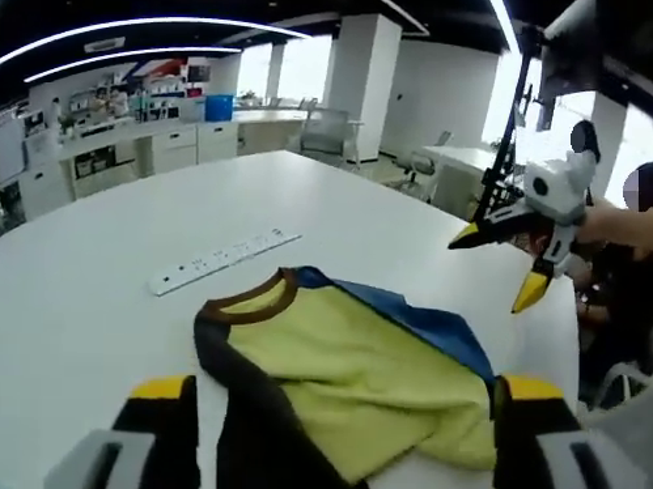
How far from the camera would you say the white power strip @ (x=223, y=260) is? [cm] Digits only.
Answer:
44.2
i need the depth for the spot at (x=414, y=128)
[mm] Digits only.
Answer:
4694
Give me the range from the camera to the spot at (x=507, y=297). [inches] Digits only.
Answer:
17.4
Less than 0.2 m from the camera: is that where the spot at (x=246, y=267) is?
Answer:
no
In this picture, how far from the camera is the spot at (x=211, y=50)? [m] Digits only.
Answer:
5.441
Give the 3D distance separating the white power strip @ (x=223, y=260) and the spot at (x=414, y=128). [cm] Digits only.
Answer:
512.1
